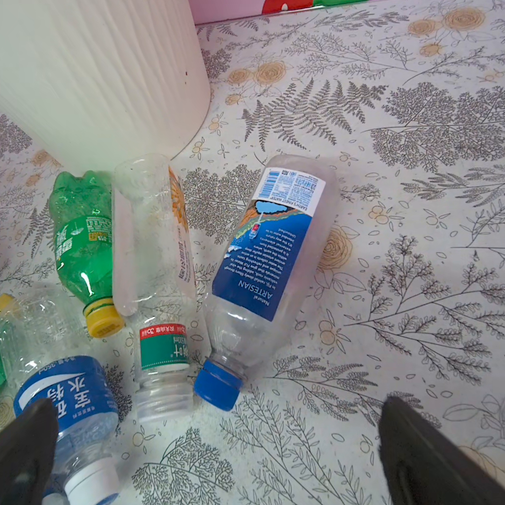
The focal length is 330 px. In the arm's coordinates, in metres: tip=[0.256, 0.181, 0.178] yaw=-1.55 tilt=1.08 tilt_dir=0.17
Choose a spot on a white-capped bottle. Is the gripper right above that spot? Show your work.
White-capped bottle: pixel (68, 401)
Where the gripper would land: (283, 445)
Gap right in the image ≈ -0.134 m
Gap up in the image ≈ 0.026 m
Image right, in the arm's axes = (cos(yaw), sin(yaw)) = (cos(-1.55), sin(-1.55)) = (0.021, -1.000)
Image up, in the arm's axes = (-sin(yaw), cos(yaw)) = (1.000, 0.021)
Move = gap right × image right + gap up × image up = -0.134 × (0.021, -1.000) + 0.026 × (1.000, 0.021) = (0.023, 0.135) m
Goal = tip + move = (0.256, 0.181) + (0.023, 0.135) = (0.279, 0.316) m
Length of the move = √(0.023² + 0.135²) = 0.137 m
Lined up (within 0.02 m)? 0.137 ≥ 0.02, so no
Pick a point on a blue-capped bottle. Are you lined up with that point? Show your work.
Blue-capped bottle: pixel (268, 259)
Where the gripper would land: (283, 445)
Gap right in the image ≈ 0.010 m, ignoring height (the point only appears left of the landing spot because of the viewpoint)
Gap up in the image ≈ 0.099 m
Image right, in the arm's axes = (cos(yaw), sin(yaw)) = (cos(-1.55), sin(-1.55)) = (0.021, -1.000)
Image up, in the arm's axes = (-sin(yaw), cos(yaw)) = (1.000, 0.021)
Move = gap right × image right + gap up × image up = 0.010 × (0.021, -1.000) + 0.099 × (1.000, 0.021) = (0.099, -0.008) m
Goal = tip + move = (0.256, 0.181) + (0.099, -0.008) = (0.355, 0.173) m
Length of the move = √(0.099² + (-0.008)²) = 0.099 m
Lined up (within 0.02 m)? 0.099 ≥ 0.02, so no
